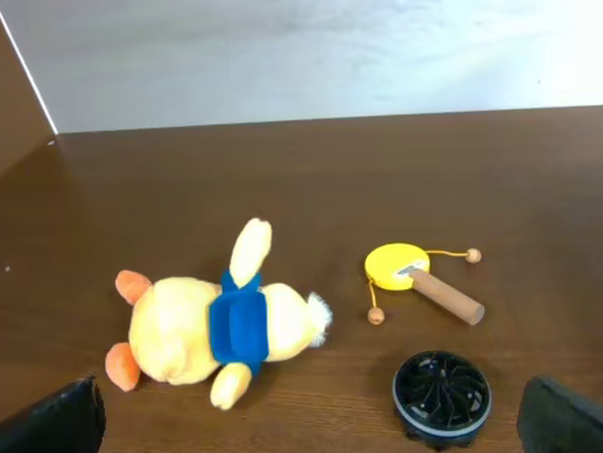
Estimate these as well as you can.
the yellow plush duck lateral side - Left
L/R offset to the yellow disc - Right 6.1 cm
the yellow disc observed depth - 34.6 cm
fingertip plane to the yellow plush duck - 14.4 cm
